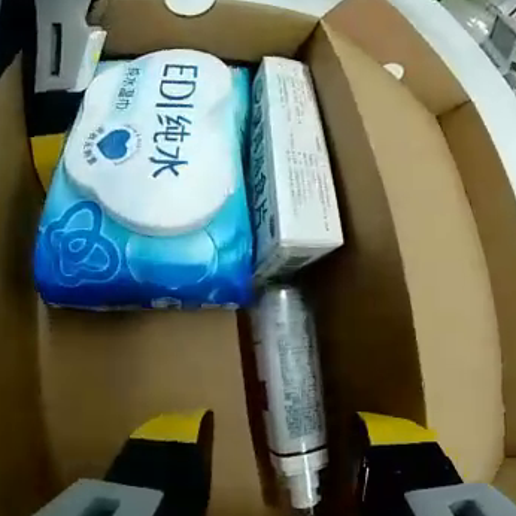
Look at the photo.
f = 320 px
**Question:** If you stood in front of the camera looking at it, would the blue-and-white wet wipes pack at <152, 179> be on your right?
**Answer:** yes

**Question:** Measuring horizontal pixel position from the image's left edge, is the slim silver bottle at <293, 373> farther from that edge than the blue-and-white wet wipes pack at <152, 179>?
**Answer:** yes

